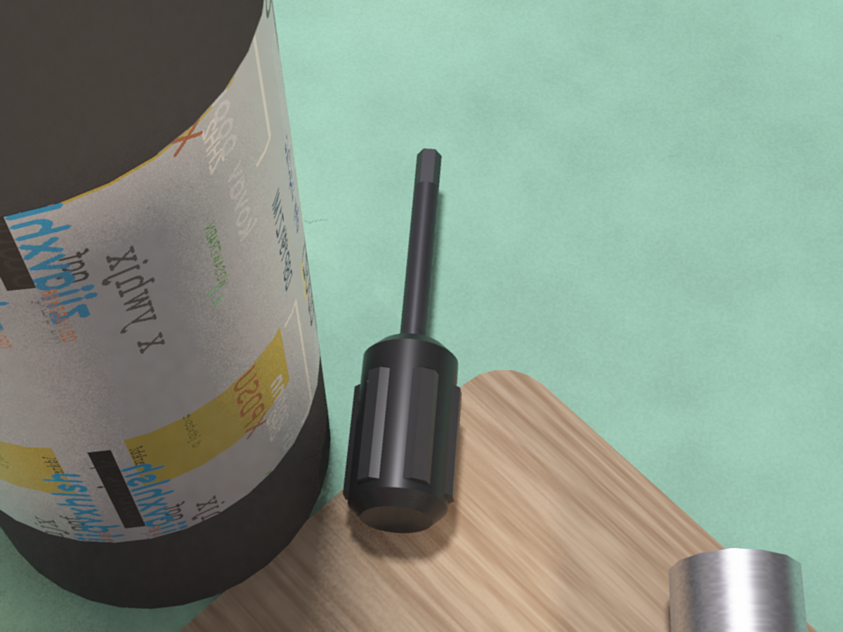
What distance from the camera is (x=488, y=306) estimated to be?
1.138 ft

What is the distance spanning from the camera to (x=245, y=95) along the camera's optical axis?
196 mm

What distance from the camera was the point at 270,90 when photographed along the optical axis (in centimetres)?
20.7

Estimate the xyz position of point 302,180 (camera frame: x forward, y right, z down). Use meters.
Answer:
(0.364, -0.029, -0.033)

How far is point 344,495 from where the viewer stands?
0.311 m

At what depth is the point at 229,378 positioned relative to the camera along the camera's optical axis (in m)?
0.241

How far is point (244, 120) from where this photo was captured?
0.199 m

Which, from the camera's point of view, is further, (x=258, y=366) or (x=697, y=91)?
(x=697, y=91)

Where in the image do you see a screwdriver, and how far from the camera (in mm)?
[407, 397], 309 mm

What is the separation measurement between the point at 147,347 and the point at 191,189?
3.3cm

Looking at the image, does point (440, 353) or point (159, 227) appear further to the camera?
point (440, 353)

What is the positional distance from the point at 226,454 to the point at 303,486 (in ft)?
0.153

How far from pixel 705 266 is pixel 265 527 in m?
0.125

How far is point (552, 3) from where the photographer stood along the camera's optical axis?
0.392 meters

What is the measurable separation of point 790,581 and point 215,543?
0.113 metres

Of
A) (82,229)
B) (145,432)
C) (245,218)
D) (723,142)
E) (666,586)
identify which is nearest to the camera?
(82,229)

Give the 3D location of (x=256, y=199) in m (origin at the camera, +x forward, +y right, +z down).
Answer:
(0.215, -0.024, -0.017)

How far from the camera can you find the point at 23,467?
0.809 ft
